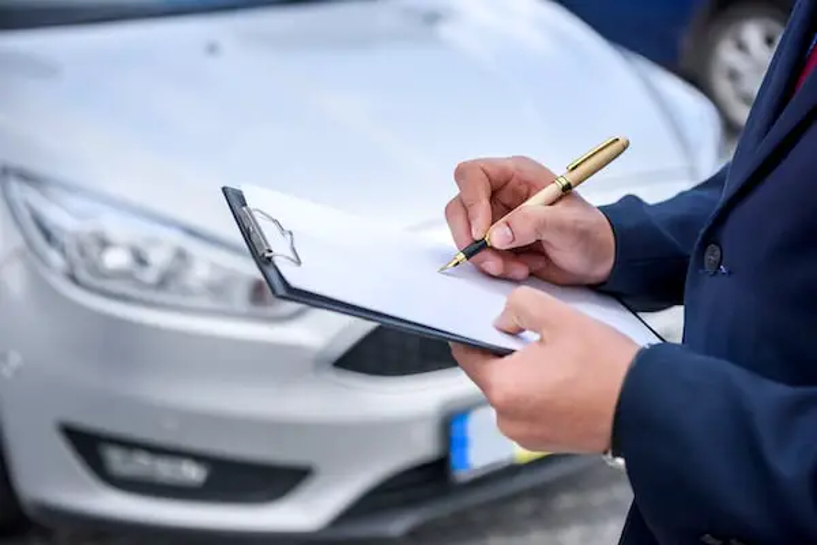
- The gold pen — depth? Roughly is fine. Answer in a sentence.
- The gold pen lies at roughly 46 inches from the camera.
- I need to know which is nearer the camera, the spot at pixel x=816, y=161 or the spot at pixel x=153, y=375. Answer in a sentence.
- Between the spot at pixel x=816, y=161 and the spot at pixel x=153, y=375, the lens is nearest to the spot at pixel x=816, y=161.
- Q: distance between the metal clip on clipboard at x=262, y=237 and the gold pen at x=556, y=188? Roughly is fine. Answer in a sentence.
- The gold pen at x=556, y=188 lies at a distance from the metal clip on clipboard at x=262, y=237 of about 8 inches.
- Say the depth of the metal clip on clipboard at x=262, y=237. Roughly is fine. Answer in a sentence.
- Measured from the camera, the metal clip on clipboard at x=262, y=237 is 42 inches away.
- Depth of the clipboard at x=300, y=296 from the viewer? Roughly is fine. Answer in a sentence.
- The image puts the clipboard at x=300, y=296 at a depth of 40 inches.
